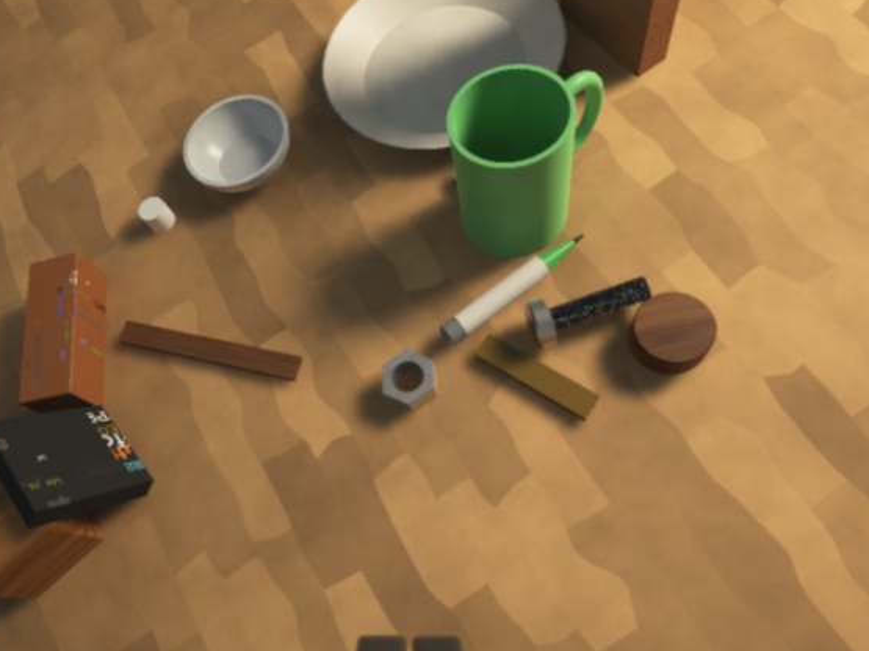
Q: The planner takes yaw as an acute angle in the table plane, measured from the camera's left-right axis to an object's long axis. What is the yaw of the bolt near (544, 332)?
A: 17 degrees.
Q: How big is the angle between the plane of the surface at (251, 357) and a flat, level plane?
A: 0 degrees.
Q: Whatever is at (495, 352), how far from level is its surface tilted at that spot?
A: 1 degree.
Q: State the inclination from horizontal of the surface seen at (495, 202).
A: 90 degrees.
